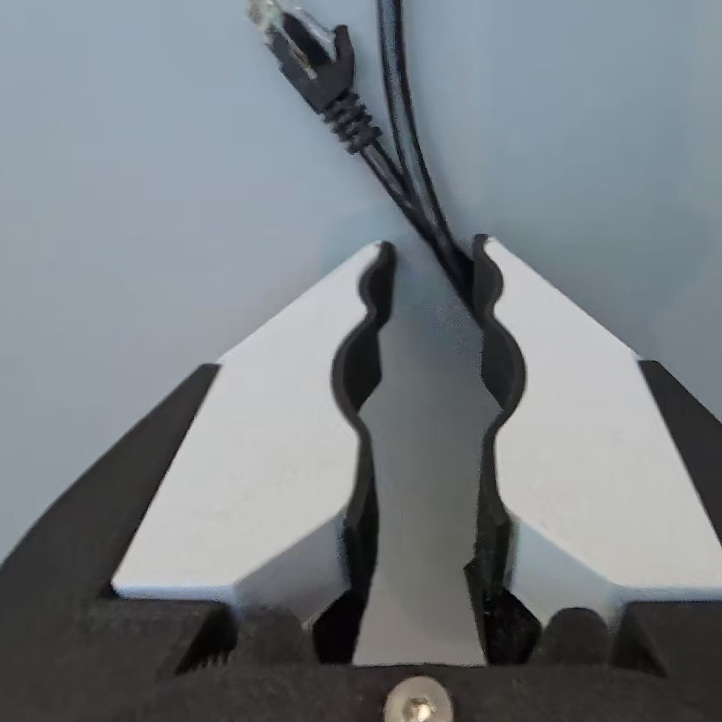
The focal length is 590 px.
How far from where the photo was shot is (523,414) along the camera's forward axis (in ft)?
0.274

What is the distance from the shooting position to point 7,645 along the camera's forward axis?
0.067 m

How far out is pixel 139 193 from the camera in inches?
6.14

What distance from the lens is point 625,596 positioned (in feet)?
0.205

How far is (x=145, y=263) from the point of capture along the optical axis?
0.161m

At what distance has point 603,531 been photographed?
0.068m

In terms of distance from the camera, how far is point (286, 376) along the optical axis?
9.6 cm

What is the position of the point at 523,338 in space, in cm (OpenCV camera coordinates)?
(2.8, -0.4, 9.7)

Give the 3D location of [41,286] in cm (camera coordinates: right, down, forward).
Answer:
(-8.1, -2.1, 16.5)

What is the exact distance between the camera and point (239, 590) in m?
0.069

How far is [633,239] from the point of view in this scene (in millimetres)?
149
